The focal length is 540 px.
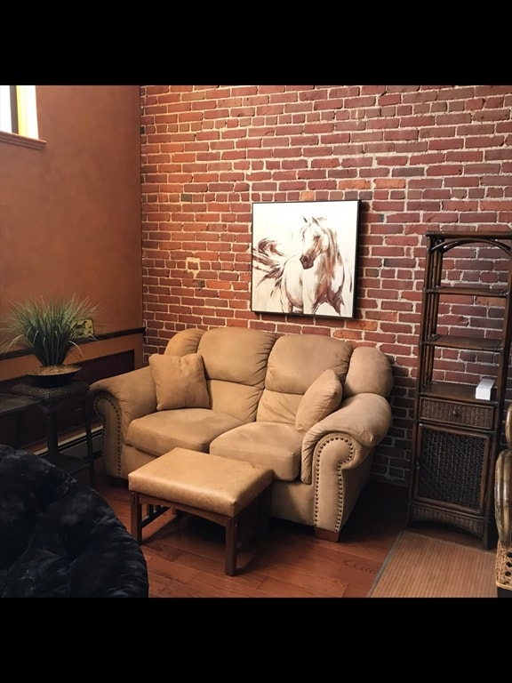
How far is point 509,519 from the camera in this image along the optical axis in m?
2.15

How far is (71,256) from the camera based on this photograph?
361 centimetres

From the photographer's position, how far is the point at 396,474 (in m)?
3.50

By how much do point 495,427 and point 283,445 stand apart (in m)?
1.09

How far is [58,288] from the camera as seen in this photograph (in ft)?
11.6

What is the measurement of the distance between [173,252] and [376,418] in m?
2.16

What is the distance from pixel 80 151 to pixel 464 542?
3.37 m

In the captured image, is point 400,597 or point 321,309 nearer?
point 400,597

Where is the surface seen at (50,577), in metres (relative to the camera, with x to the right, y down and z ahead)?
(-0.59, 0.68, 1.54)

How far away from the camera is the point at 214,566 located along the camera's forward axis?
2594 mm

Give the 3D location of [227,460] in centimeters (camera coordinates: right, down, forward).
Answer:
(-15, 62, 281)

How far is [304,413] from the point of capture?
120 inches

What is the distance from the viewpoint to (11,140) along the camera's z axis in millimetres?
3084

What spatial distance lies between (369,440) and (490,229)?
57.7 inches

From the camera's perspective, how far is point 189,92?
12.8ft

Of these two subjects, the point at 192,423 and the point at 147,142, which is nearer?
the point at 192,423

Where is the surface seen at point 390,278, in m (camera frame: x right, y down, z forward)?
(0.85, -0.40, 3.39)

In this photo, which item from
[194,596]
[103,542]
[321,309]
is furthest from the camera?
[321,309]

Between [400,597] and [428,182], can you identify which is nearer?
[400,597]

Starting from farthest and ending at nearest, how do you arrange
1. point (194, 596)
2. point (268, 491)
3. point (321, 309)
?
1. point (321, 309)
2. point (268, 491)
3. point (194, 596)

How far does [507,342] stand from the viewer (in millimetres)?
2639

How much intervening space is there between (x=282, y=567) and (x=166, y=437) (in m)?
0.99

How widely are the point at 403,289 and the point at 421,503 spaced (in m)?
1.29
